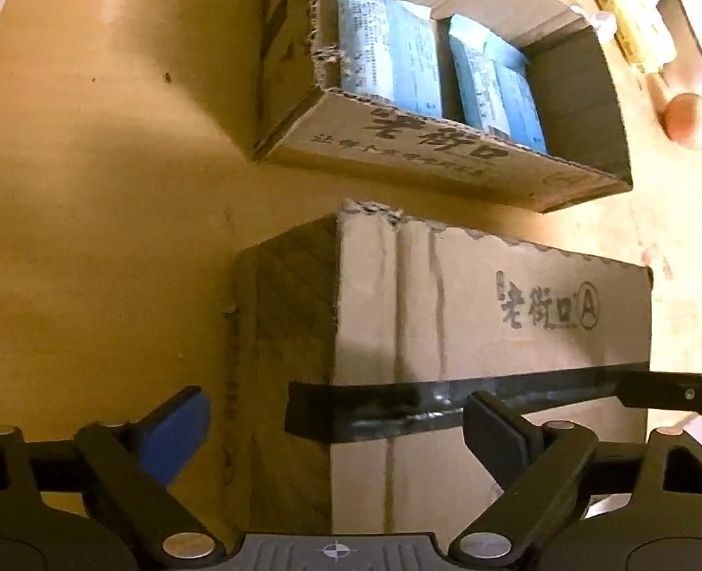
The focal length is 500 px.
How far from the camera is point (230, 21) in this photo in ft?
0.752

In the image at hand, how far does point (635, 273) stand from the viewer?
0.832ft

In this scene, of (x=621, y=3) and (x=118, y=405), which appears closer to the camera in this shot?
(x=118, y=405)

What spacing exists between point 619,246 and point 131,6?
422 mm

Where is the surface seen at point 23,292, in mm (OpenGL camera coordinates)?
(-131, -3, -170)

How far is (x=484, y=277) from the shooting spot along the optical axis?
18.4 centimetres

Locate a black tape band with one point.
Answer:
(429, 401)

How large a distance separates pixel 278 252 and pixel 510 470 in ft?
0.368

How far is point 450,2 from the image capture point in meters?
0.284

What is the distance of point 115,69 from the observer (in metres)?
0.196

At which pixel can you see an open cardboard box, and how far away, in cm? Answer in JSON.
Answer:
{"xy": [426, 150], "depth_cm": 22.4}

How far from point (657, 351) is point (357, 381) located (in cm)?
42.9

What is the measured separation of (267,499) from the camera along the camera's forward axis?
172 millimetres

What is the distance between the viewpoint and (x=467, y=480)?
17.0 cm

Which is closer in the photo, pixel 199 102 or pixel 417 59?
pixel 199 102

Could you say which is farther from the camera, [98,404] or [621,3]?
[621,3]

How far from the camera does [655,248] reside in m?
0.460

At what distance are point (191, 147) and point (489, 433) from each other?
174 mm

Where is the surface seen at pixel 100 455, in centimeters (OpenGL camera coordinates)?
(-4.6, -3.1, -8.0)

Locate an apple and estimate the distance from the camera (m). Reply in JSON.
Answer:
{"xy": [683, 117], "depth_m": 0.493}
